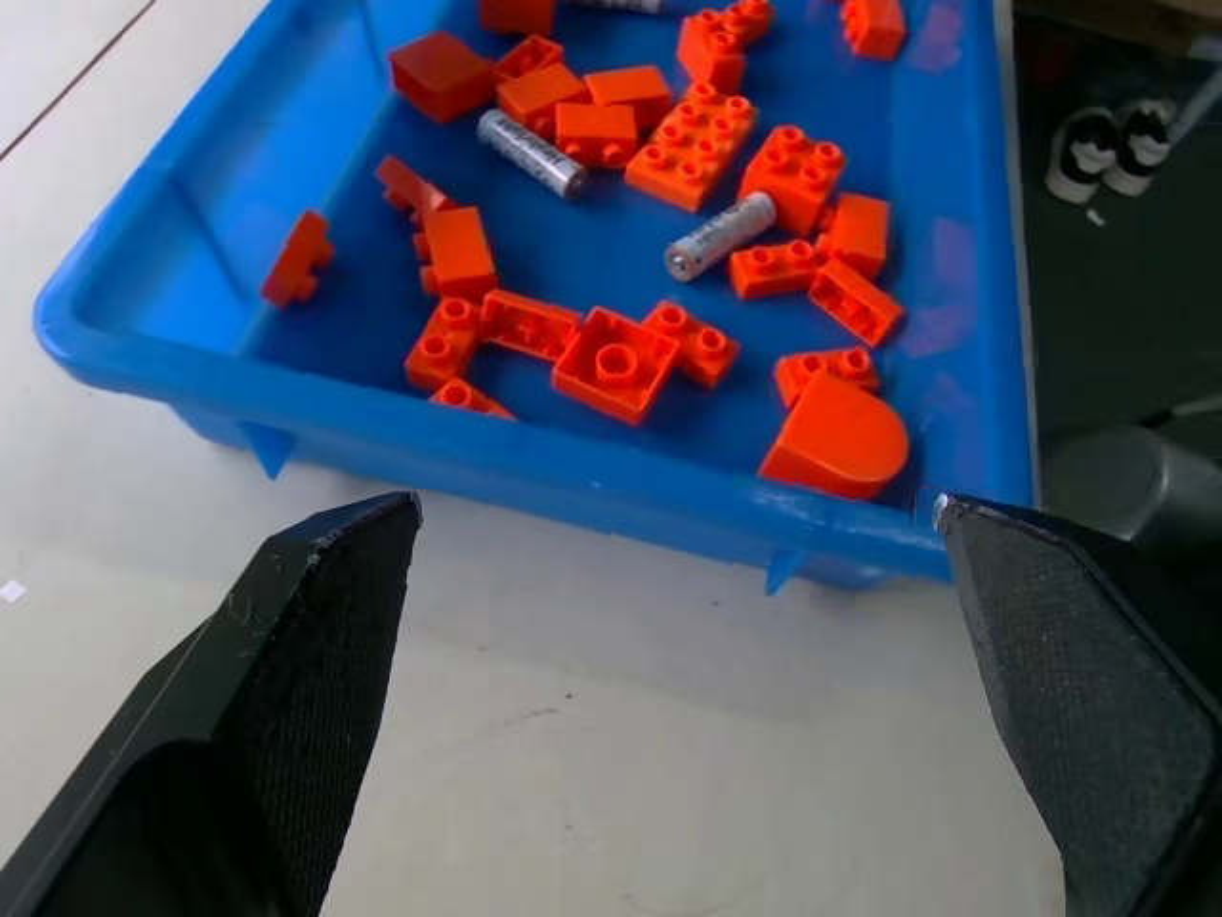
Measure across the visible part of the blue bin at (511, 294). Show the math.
Actual size ≈ 23.6 cm
Opposite edges: (42, 294), (1016, 294)
Apparent size = 1016 − 42 = 974 px
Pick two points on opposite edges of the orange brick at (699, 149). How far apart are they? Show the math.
Actual size ≈ 2.9 cm
Opposite edges: (663, 124), (726, 168)
Apparent size = √((726 − 663)² + (168 − 124)²) = 77 px
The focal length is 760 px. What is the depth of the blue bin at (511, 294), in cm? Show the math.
Depth = focal length × actual size / apparent size = 760 × 23.6 / 974 = 18.4 cm
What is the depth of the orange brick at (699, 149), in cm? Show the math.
Depth = focal length × actual size / apparent size = 760 × 2.9 / 77 = 28.6 cm
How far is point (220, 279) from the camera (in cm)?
21.0
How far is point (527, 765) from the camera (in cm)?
18.4
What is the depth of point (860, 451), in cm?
19.9
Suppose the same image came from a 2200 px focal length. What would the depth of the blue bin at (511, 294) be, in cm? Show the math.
Depth = focal length × actual size / apparent size = 2200 × 23.6 / 974 = 53.3 cm
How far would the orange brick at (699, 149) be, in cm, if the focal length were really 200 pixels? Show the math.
Depth = focal length × actual size / apparent size = 200 × 2.9 / 77 = 7.5 cm
